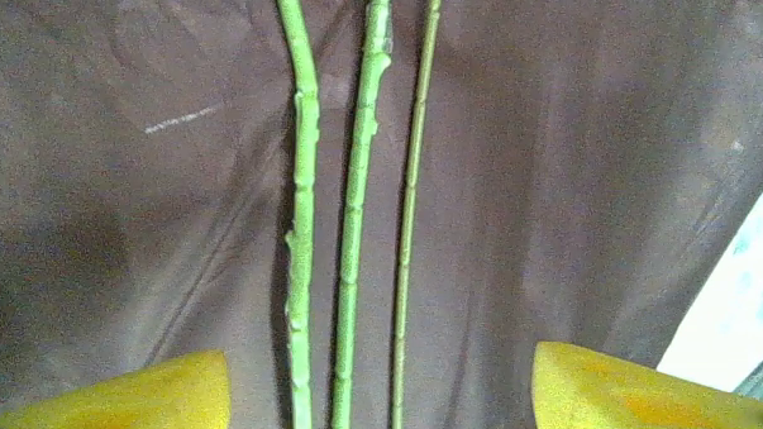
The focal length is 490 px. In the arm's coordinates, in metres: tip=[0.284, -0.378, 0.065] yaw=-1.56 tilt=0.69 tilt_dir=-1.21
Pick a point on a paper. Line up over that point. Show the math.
Paper: pixel (148, 76)
Spot straight below the gripper: (269, 291)
Gap right in the picture: about -0.024 m
Gap up in the picture: about 0.055 m
Picture right, in the arm's axes = (cos(yaw), sin(yaw)) = (cos(-1.56), sin(-1.56)) = (0.011, -1.000)
Picture up, in the arm's axes = (-sin(yaw), cos(yaw)) = (1.000, 0.011)
Move = gap right * picture right + gap up * picture up = -0.024 * (0.011, -1.000) + 0.055 * (1.000, 0.011) = (0.055, 0.025) m
Target = tip + move = (0.284, -0.378) + (0.055, 0.025) = (0.339, -0.353) m
Length of the move = sqrt(0.055^2 + 0.025^2) = 0.060 m
Lined up before the move (within 0.02 m)? 0.060 >= 0.02, so no
